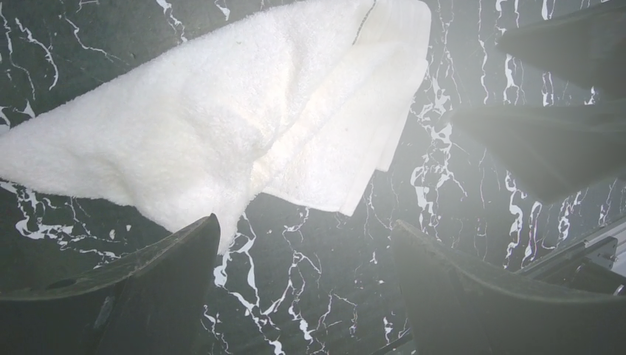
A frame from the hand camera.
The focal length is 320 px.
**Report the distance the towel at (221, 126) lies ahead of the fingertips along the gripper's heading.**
The forward offset of the towel at (221, 126) from the gripper's fingertips along the approach axis is 7.5 cm.

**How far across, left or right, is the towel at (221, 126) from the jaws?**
Seen from the wrist camera, the towel at (221, 126) is offset from the fingertips by 5.3 cm to the left.

